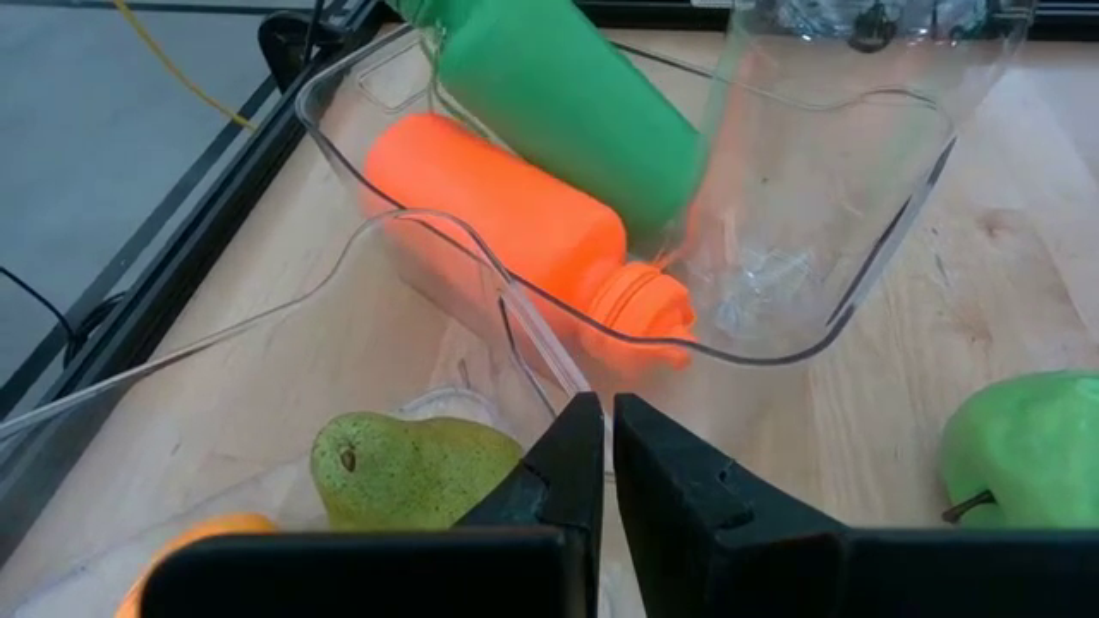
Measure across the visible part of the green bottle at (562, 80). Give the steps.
Actual span ≈ 7.2 cm
Opposite edges: (501, 140), (605, 39)
Span in pixels = √((605 - 501)² + (140 - 39)²) = 145 px
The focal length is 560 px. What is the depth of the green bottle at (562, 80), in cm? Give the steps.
Distance from the camera = focal length · actual span / span in pixels = 560 · 7.2 / 145 = 27.8 cm
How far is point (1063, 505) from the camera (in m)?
0.173
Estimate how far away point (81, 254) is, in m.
1.612
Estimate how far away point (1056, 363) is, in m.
0.270
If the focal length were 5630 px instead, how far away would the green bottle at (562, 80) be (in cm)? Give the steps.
Distance from the camera = focal length · actual span / span in pixels = 5630 · 7.2 / 145 = 279.6 cm
